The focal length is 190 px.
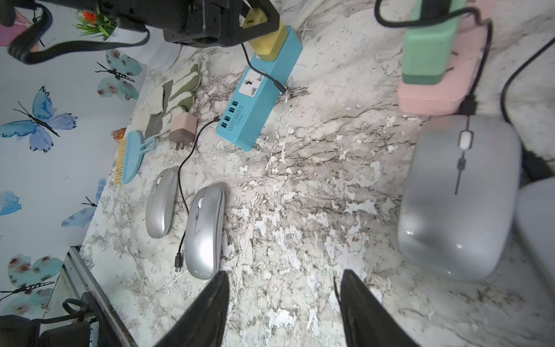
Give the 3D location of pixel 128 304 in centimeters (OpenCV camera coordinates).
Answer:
(-25.4, 20.8, 32.7)

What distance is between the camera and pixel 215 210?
0.247 metres

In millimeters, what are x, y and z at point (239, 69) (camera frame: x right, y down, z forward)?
(-67, -163, 330)

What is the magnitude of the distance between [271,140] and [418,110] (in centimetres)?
15.6

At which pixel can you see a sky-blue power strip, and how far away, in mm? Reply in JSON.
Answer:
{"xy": [264, 99], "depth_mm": 247}

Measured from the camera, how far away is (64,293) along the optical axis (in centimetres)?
46.2

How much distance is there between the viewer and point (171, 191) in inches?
12.65

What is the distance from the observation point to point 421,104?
0.157m

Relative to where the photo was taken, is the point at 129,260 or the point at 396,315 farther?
the point at 129,260

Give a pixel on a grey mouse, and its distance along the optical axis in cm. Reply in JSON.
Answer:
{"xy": [456, 195], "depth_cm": 13.0}

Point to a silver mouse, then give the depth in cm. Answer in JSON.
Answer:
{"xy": [204, 231], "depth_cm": 24.0}

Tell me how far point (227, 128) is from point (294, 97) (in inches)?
3.77

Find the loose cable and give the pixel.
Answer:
[178, 266]

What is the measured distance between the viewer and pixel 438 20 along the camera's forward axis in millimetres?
111

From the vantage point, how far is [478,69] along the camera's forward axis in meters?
0.155

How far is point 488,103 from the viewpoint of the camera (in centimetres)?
14.9

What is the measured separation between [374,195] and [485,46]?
143 mm

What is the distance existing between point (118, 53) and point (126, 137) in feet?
0.879

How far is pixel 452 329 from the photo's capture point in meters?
0.129

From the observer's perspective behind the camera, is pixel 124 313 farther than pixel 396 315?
Yes

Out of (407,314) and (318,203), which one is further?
(318,203)
